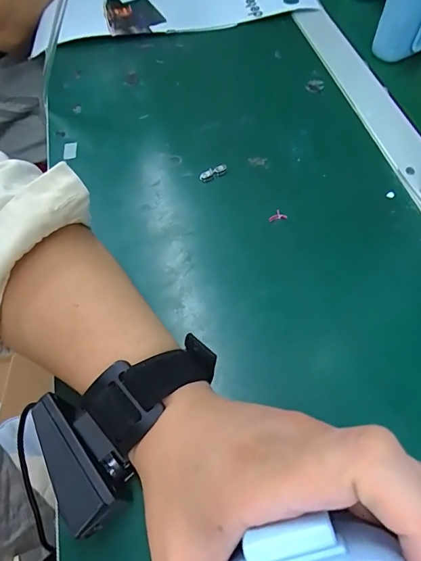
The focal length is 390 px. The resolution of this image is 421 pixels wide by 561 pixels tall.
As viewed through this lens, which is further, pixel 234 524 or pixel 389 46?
pixel 389 46

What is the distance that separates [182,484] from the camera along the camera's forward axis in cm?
14.5

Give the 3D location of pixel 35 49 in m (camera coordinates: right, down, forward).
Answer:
(-0.214, -0.283, 0.481)

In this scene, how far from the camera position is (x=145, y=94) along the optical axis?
400mm

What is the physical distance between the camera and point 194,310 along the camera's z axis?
0.914 feet

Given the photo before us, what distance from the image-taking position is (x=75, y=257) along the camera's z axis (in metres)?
0.225

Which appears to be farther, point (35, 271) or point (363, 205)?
point (363, 205)

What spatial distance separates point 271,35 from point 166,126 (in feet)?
0.634

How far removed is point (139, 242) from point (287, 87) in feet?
0.773

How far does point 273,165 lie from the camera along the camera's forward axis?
34.9 cm

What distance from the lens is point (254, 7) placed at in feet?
1.552

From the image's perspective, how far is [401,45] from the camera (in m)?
0.415

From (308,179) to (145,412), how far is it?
0.802ft

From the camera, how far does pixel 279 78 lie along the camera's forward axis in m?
0.411

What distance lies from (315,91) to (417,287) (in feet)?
0.769

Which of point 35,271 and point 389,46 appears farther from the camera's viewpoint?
point 389,46

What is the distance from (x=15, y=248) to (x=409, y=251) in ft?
0.875

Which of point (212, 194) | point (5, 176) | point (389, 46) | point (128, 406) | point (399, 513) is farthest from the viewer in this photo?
point (389, 46)

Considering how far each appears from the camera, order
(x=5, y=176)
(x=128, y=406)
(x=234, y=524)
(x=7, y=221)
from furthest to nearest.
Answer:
(x=5, y=176), (x=7, y=221), (x=128, y=406), (x=234, y=524)

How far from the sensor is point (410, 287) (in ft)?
0.911

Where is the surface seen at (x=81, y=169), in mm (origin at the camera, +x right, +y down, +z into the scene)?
(-116, -100, 355)

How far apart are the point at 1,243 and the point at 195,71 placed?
11.93 inches

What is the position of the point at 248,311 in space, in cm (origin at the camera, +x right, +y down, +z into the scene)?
(2.6, 2.2, 27.6)
